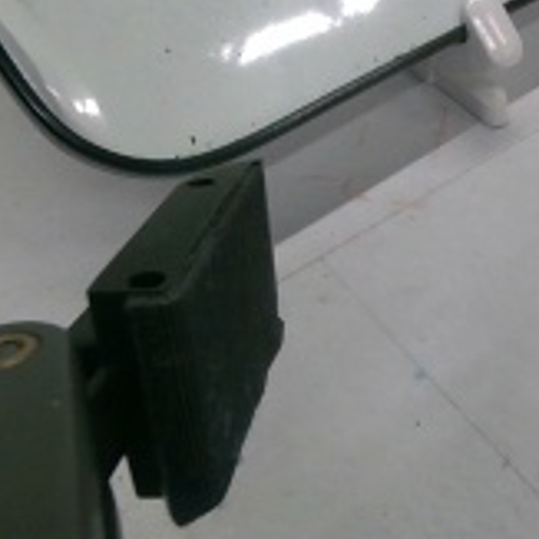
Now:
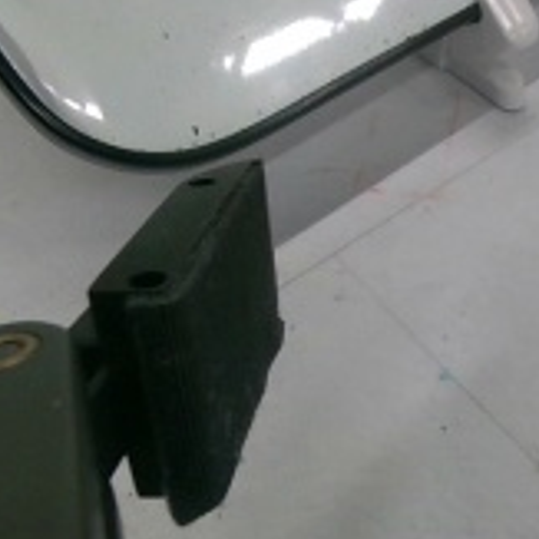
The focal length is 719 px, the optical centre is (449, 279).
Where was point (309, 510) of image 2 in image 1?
[288, 498]
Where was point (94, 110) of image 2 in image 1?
[97, 118]
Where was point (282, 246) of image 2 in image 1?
[276, 248]
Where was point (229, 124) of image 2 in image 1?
[225, 134]
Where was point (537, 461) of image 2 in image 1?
[505, 457]
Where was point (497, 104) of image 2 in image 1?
[482, 119]
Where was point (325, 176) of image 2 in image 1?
[316, 185]
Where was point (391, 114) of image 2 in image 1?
[381, 126]
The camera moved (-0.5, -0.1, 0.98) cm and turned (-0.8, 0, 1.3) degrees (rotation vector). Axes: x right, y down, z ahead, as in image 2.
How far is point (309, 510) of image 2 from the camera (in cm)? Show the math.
In image 1: (288, 498)
Lens distortion: small
Corrected for the turn = (288, 498) rotated by (0.8, 0, -1.3) degrees = (294, 491)
Disparity in y = 491 − 510 = -19 px
Pixels from centre = 491 − 279 = 212 px
Depth = (focal length × move down − pixels from centre × move ahead) ÷ disparity = (719 × (-0.1) − 212 × 0.98) ÷ (-19) = (-71.9 − 207.76) ÷ (-19) = -279.66 ÷ (-19) = 14.7 cm
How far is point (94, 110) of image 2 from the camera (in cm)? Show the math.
In image 1: (97, 118)
Lens distortion: small
Corrected for the turn = (97, 118) rotated by (0.8, 0, -1.3) degrees = (92, 115)
Disparity in y = 115 − 110 = 5 px, too small to triangulate
Depth by eye ≈ 14.1 cm
